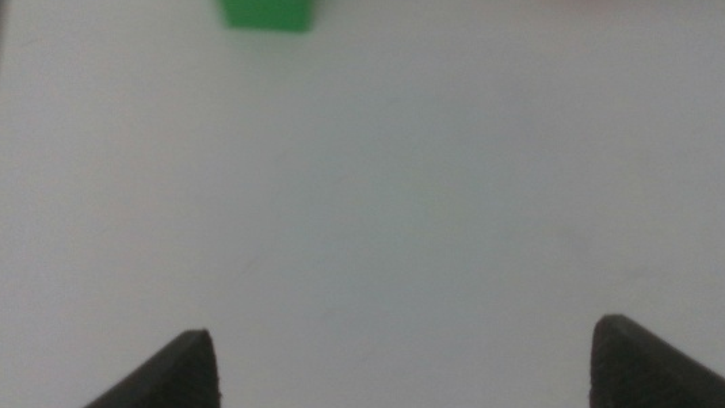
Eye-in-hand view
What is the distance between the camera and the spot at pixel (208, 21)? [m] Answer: ~0.377 metres
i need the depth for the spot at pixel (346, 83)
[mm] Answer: ~368 millimetres
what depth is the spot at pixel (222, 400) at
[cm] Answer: ~32.9 centimetres
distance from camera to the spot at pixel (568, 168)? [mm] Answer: ~351 millimetres
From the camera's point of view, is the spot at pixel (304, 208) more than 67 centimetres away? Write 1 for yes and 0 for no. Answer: 0
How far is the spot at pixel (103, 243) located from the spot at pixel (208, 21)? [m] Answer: ~0.144 metres
